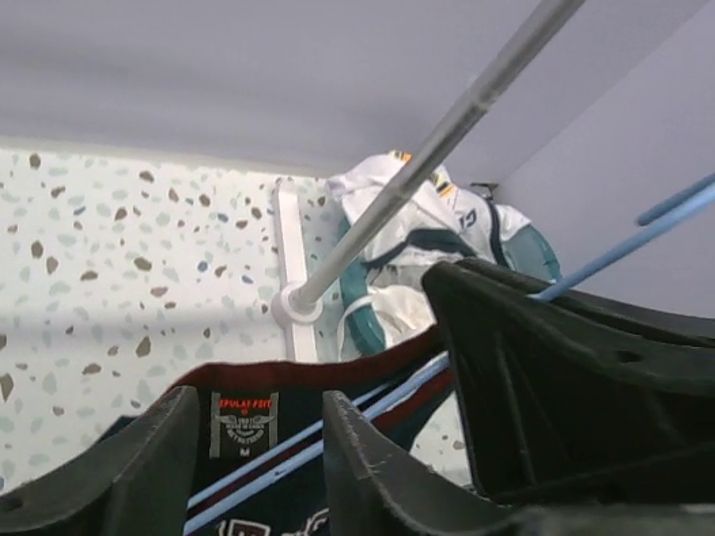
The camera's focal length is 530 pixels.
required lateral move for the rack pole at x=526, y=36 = right
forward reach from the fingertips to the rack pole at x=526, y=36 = 10.1 inches
